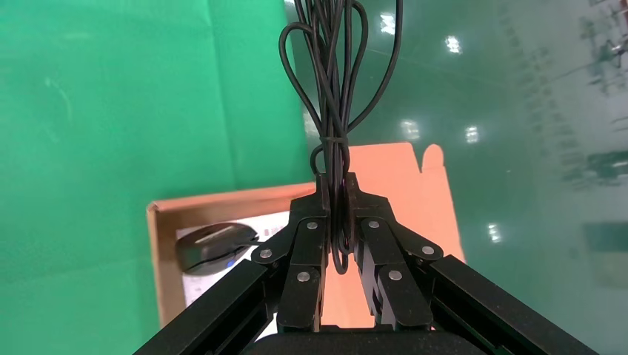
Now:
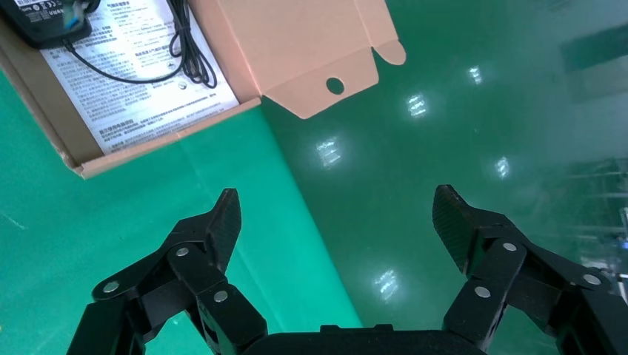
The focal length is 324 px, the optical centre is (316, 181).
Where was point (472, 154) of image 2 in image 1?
out of view
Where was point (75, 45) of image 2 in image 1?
hidden
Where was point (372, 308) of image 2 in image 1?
out of view
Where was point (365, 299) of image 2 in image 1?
out of view
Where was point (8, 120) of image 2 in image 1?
out of view
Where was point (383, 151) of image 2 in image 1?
out of view
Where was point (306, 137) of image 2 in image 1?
out of view
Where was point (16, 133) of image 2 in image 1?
out of view
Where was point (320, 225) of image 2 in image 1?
out of view
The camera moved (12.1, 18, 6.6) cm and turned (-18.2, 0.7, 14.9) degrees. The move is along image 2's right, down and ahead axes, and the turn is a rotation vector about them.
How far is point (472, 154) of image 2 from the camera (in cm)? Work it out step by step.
Same point in image 1: out of view, so can't triangulate
Depth: about 67.8 cm
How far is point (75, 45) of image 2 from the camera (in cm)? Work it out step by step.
Same point in image 1: hidden, so can't triangulate
Depth: about 29.9 cm
